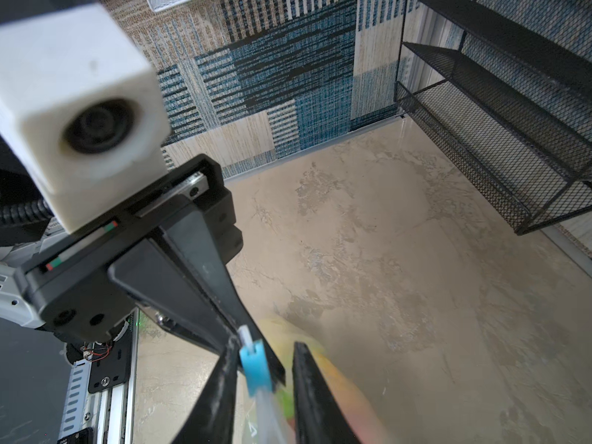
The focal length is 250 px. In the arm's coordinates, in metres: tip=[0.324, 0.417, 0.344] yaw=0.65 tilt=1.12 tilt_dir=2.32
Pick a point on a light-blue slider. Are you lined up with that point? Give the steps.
Light-blue slider: at (254, 369)
Spot straight below the gripper: (262, 361)
Error right in the picture ≈ -0.003 m
Error up in the picture ≈ -0.002 m
Picture right, in the arm's axes = (cos(yaw), sin(yaw)) = (cos(0.65), sin(0.65)) = (0.796, 0.605)
Picture up, in the arm's axes = (-sin(yaw), cos(yaw)) = (-0.605, 0.796)
Move = error right × picture right + error up × picture up = -0.003 × (0.796, 0.605) + (-0.002) × (-0.605, 0.796) = (-0.001, -0.003) m
New position = tip + move = (0.324, 0.417) + (-0.001, -0.003) = (0.323, 0.414) m
Distance to move = √((-0.001)² + (-0.003)²) = 0.003 m
Lined up (within 0.02 m)? 0.003 < 0.02, so yes
